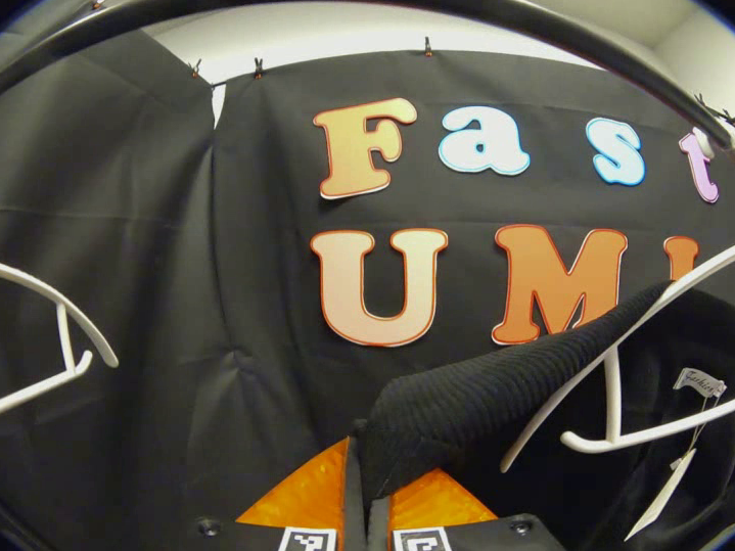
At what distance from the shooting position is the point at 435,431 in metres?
0.11

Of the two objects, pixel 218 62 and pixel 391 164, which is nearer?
pixel 391 164

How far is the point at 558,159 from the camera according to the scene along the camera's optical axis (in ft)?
2.19

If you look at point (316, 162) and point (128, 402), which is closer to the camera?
point (128, 402)

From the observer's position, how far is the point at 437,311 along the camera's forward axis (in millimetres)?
707

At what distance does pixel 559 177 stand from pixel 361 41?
899mm

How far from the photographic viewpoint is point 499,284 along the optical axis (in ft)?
2.22

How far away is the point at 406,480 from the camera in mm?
95

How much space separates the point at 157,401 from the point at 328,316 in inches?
17.97

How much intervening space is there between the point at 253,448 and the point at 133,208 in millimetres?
752

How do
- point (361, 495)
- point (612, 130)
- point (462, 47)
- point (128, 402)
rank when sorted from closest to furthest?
1. point (361, 495)
2. point (128, 402)
3. point (612, 130)
4. point (462, 47)

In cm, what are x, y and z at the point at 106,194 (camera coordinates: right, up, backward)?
(-52.4, 19.2, -48.4)

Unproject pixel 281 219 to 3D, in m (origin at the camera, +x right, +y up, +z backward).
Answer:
(-0.227, 0.171, -0.835)

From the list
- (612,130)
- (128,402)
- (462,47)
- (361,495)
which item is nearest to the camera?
(361,495)

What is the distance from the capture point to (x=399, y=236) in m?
0.72

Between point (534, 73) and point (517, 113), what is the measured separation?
242 millimetres

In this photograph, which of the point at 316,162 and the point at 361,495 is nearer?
the point at 361,495

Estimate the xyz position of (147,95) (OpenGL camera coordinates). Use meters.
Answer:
(-0.580, 0.553, -0.590)

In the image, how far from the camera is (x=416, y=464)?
100 millimetres

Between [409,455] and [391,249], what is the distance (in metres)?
0.66

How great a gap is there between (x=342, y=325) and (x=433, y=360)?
22.9 centimetres

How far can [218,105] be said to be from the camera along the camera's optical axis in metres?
0.92

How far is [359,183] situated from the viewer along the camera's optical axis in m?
0.77
